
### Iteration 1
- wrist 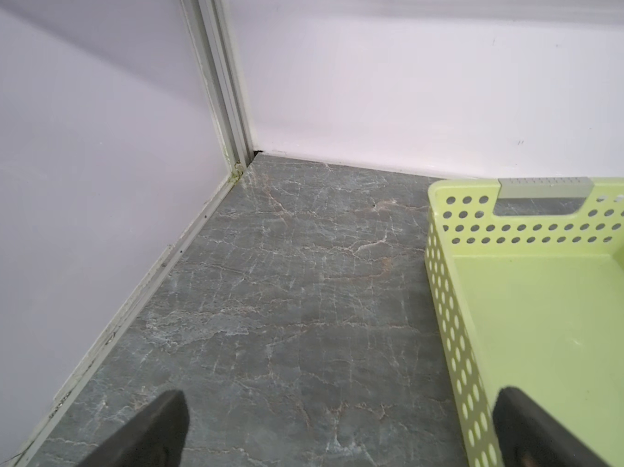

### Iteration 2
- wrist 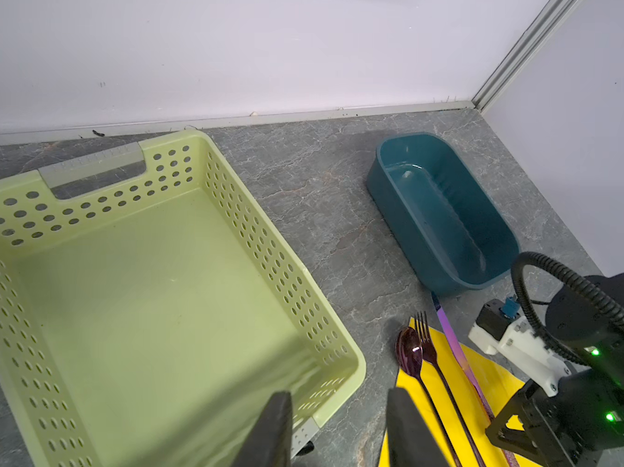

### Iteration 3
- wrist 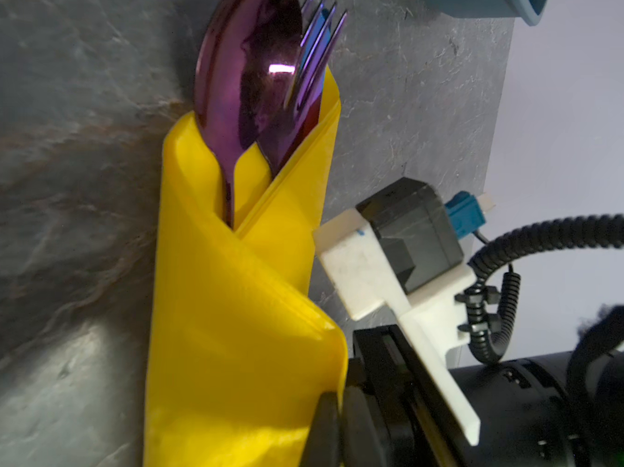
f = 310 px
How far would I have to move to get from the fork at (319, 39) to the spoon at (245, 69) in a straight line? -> around 4.5 cm
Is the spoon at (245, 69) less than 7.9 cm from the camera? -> no
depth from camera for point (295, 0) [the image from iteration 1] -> around 36.6 cm
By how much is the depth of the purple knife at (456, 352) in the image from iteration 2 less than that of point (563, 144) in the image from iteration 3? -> 9.0 cm
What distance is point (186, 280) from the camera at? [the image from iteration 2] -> around 34.8 cm
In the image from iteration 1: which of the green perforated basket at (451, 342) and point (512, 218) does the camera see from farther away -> point (512, 218)
